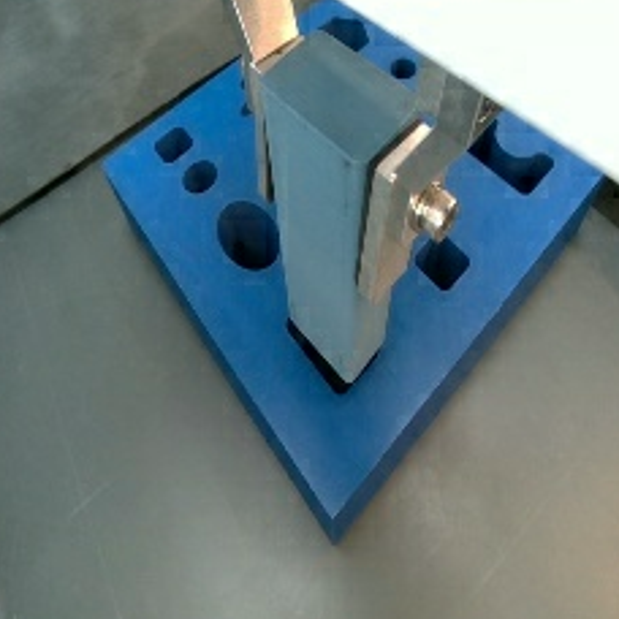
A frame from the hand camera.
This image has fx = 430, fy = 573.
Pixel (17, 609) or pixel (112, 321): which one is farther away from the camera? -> Pixel (112, 321).
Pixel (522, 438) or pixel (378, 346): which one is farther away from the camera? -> Pixel (522, 438).
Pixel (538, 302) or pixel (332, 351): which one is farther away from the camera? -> Pixel (538, 302).
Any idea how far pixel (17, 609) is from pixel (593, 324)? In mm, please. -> About 345mm.
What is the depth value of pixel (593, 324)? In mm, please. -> About 261mm.
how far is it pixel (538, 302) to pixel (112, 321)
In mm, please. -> About 279mm.
